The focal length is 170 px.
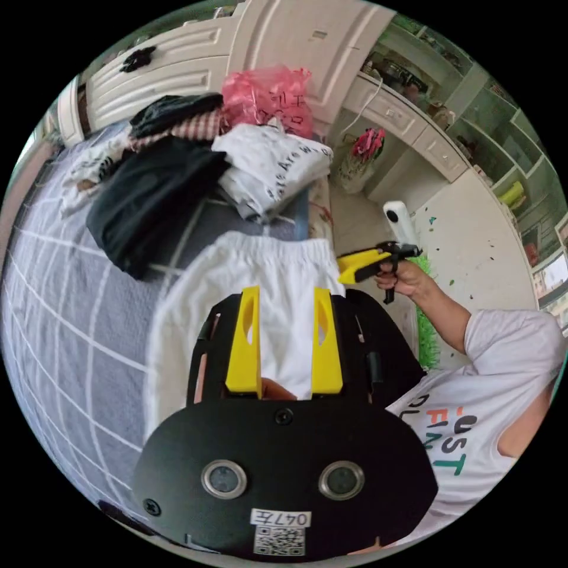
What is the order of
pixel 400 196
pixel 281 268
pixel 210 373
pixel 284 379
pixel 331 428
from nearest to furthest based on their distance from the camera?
pixel 331 428 < pixel 210 373 < pixel 284 379 < pixel 281 268 < pixel 400 196

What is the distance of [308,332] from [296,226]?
0.717ft

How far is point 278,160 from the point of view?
0.887 ft

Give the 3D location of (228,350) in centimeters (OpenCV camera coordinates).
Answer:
(-2.8, 2.9, 7.5)

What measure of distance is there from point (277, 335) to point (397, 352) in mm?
259

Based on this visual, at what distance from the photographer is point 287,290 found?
0.287 metres

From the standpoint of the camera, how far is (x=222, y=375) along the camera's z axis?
6.4 centimetres

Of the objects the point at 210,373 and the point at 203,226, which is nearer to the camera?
the point at 210,373

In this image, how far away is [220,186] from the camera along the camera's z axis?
30.3cm

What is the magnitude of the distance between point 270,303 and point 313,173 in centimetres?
28.2

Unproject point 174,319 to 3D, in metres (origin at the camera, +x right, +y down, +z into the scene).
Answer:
(-0.173, 0.046, 0.220)

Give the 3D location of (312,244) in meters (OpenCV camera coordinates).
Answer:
(0.051, -0.093, 0.335)

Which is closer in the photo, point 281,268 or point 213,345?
point 213,345

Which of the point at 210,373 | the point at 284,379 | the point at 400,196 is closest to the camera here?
the point at 210,373

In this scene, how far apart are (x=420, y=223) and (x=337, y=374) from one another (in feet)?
5.091

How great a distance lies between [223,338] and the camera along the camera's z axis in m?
0.080

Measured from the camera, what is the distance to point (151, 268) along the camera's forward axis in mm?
230

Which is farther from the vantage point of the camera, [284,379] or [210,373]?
[284,379]

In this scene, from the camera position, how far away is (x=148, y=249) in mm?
212

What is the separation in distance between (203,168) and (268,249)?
204 millimetres

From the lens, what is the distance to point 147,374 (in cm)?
17.8

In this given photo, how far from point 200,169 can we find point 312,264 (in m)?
0.283

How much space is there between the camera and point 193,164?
0.757 feet
